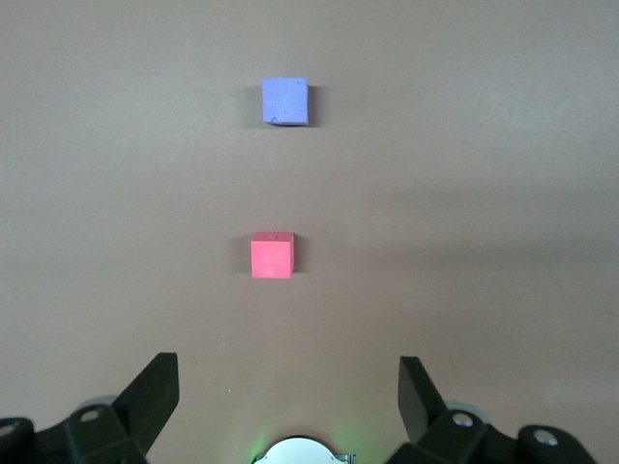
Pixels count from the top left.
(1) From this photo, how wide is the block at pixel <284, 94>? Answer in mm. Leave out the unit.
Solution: 62
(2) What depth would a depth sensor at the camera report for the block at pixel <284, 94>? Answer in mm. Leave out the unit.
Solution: 518
